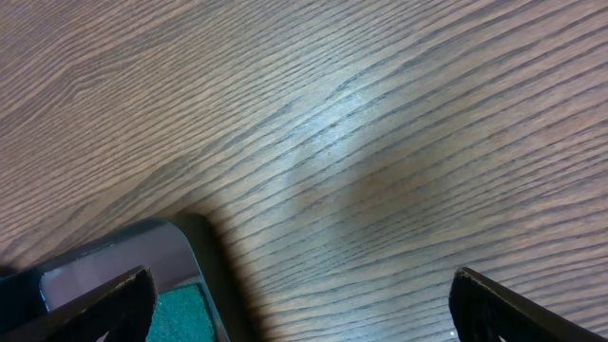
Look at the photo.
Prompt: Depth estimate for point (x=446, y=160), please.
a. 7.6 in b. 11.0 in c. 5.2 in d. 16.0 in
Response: a. 7.6 in

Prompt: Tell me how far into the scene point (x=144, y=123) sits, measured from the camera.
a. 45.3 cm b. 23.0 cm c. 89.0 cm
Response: b. 23.0 cm

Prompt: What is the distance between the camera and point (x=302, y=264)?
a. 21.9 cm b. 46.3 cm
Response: a. 21.9 cm

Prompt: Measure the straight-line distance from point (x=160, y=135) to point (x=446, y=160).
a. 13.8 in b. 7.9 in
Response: b. 7.9 in

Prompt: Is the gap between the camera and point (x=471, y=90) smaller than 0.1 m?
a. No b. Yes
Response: a. No

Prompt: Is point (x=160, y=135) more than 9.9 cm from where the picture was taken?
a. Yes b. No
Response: a. Yes

